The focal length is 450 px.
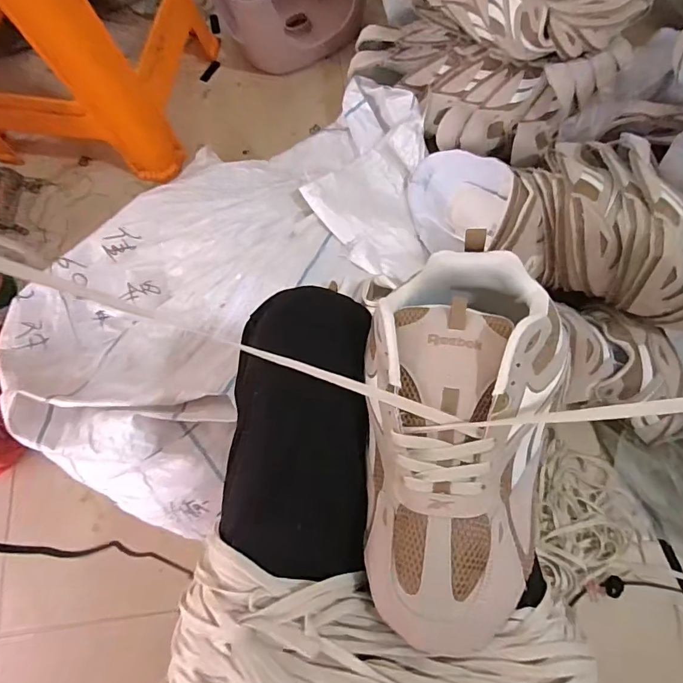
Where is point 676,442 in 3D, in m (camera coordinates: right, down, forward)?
(0.497, 0.148, 0.622)

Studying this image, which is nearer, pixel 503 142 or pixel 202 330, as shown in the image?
pixel 202 330

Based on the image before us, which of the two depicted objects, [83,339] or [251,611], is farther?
[83,339]

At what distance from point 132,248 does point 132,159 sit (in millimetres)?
213

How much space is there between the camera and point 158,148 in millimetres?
823

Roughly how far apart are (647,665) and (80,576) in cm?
81.5

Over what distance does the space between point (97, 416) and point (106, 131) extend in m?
0.473

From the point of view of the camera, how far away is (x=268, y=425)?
340 millimetres

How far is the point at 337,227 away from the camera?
759mm

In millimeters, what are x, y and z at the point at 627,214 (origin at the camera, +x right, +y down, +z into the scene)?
(346, -154, 503)

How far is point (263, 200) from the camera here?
0.753 meters

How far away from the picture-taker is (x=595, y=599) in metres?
0.613

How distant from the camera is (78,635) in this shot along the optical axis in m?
0.689

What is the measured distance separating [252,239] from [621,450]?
67.1 centimetres

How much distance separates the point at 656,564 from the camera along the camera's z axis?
2.044 feet

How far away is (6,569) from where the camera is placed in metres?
0.679

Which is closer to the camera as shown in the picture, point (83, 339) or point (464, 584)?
point (464, 584)

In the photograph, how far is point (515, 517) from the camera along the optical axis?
30.5 cm

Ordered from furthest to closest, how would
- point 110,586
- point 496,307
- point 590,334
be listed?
point 110,586, point 590,334, point 496,307

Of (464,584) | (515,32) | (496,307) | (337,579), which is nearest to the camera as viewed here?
(464,584)

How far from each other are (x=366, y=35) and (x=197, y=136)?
38.4cm

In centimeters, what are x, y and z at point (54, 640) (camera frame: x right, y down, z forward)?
(-39.6, 41.5, 67.7)

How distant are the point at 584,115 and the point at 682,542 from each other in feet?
2.210
